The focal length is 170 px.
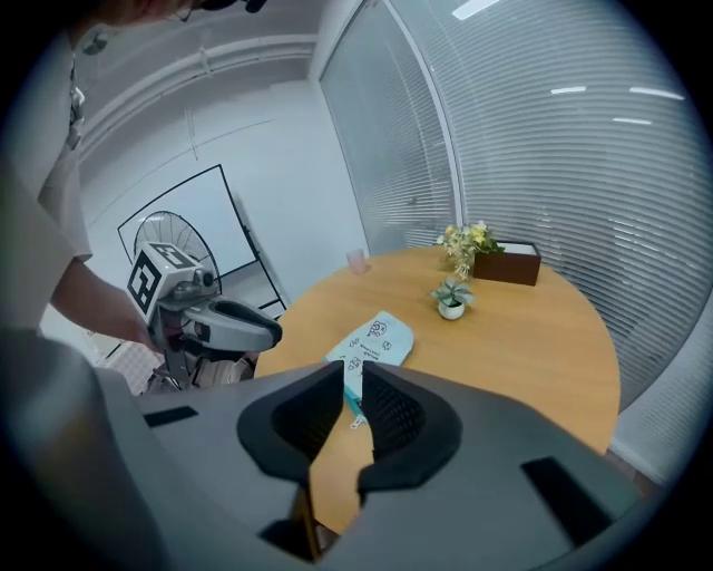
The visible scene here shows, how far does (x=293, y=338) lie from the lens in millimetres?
488

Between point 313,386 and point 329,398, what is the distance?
0.021 m

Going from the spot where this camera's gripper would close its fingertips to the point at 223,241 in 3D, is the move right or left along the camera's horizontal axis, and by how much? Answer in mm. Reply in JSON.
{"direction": "left", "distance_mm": 1174}

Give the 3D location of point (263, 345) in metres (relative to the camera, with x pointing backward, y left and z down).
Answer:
(-0.160, 0.098, 0.067)

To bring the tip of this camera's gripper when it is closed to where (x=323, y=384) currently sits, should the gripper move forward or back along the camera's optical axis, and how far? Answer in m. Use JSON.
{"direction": "back", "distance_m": 0.023}

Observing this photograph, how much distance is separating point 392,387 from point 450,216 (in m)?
0.984

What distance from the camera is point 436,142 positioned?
66.0 cm

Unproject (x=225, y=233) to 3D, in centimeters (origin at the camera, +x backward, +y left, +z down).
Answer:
(-125.1, 115.2, -43.0)

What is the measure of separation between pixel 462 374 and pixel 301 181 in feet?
6.452

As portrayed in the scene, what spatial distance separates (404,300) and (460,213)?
0.598 metres

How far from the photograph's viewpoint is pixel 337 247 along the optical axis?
1.955 meters

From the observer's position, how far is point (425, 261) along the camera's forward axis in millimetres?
709

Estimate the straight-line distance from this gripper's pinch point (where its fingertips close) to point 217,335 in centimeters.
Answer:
13.6

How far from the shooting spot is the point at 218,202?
1.143m

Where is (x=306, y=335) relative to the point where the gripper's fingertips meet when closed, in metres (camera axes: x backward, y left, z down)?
(-0.380, 0.140, 0.107)

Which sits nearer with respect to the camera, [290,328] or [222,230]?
[290,328]

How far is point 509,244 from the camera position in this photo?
0.449m

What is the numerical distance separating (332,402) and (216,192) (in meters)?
1.772

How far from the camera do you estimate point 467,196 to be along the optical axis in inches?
26.86

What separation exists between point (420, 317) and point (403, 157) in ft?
3.264

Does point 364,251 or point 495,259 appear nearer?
point 495,259

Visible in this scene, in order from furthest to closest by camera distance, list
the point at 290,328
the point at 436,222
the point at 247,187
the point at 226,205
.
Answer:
the point at 247,187 → the point at 226,205 → the point at 436,222 → the point at 290,328

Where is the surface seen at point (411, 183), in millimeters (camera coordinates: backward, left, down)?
(-946, -352, -620)

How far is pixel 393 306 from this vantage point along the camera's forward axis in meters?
0.497

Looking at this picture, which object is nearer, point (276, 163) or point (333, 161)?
point (276, 163)

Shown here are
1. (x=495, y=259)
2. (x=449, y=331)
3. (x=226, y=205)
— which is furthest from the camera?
(x=226, y=205)

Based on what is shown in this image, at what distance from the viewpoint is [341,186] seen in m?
1.728
